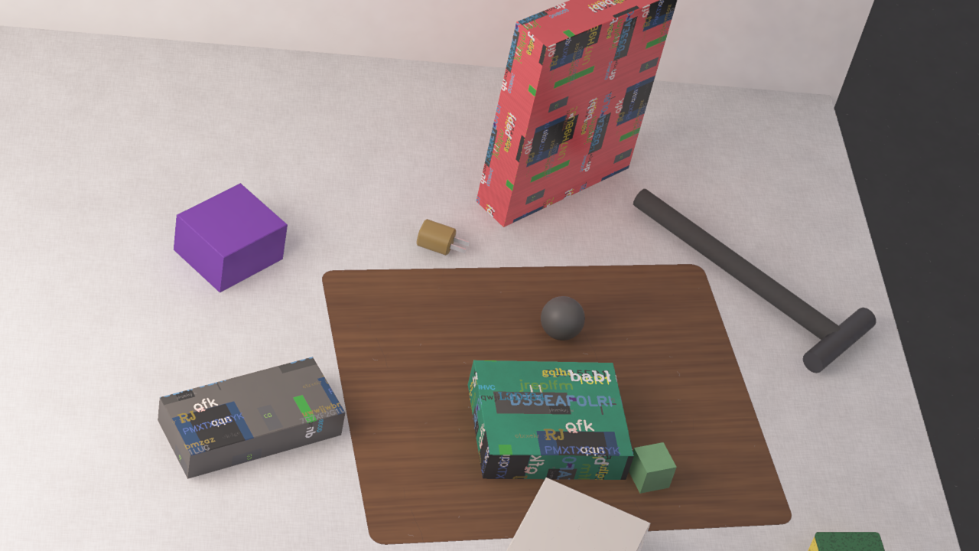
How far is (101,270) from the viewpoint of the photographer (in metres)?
2.28

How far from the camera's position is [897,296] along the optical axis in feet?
11.69

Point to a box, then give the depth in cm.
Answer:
[549, 420], 218.4 cm

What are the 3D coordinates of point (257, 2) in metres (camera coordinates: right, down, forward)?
(-0.283, -0.332, 2.547)

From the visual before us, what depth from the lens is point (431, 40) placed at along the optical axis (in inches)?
102.72

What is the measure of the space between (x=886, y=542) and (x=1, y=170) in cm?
106.1

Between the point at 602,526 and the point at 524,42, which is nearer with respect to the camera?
the point at 602,526

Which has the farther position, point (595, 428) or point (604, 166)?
point (604, 166)

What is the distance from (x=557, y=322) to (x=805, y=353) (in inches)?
11.37

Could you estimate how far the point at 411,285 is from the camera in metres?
2.35

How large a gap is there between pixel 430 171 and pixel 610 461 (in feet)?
1.60

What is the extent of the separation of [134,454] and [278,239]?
1.055 ft

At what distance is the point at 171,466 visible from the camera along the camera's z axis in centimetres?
211.0

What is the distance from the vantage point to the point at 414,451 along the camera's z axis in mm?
2177

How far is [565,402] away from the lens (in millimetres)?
2207

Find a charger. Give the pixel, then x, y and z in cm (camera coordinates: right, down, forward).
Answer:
(439, 238), at (-5.7, -4.2, 237.4)

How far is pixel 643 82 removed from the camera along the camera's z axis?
2.44 m

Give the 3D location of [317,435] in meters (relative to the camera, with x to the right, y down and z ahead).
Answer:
(-0.178, 0.165, 2.156)

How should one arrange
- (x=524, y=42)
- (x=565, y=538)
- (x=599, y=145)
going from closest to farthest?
1. (x=565, y=538)
2. (x=524, y=42)
3. (x=599, y=145)
